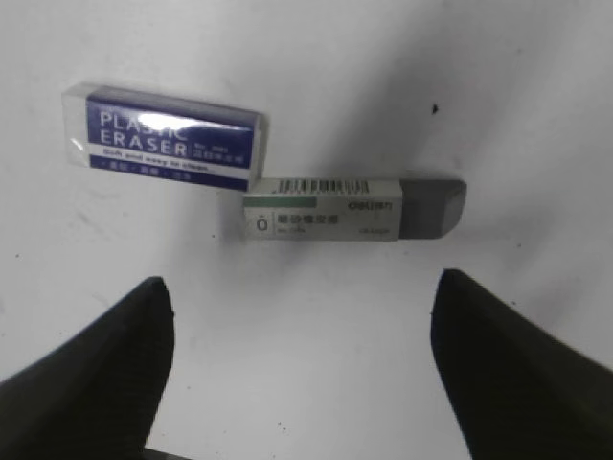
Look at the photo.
Input: What's the camera's distance to the white label at pixel (354, 212) in inches? Format: JSON
Output: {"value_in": 5}
Input: Camera distance of the blue sleeve at pixel (168, 137) in inches? Format: JSON
Output: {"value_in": 5}
Input: How far from the camera would you say pixel (69, 261) is in inches? Format: JSON
Output: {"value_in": 6}
Input: What's the depth to pixel (60, 365) in inches? Format: JSON
Output: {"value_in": 3}
Input: For this image, determine the depth of pixel (397, 360). [inches] Format: JSON
Output: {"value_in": 7}
Input: depth of pixel (238, 120)
[inches] Format: JSON
Output: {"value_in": 5}
